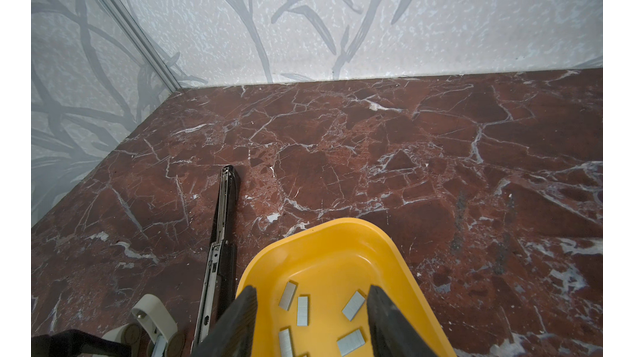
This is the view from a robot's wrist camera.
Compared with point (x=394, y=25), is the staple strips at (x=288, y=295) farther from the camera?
No
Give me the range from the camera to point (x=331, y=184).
Approximately 33.2 centimetres
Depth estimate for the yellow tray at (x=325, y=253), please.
Approximately 25.3 centimetres
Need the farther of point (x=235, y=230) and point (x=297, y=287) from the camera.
Point (x=235, y=230)
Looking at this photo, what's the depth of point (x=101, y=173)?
Approximately 50.1 centimetres
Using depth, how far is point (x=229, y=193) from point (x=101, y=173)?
Approximately 42.1 centimetres
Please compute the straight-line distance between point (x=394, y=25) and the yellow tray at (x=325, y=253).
Approximately 45.7 centimetres
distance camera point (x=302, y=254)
Approximately 24.3 centimetres
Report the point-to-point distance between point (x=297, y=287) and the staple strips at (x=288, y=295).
Approximately 1.4 centimetres
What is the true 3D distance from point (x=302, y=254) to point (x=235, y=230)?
Approximately 13.4 centimetres
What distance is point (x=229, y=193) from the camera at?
Approximately 33.7 centimetres
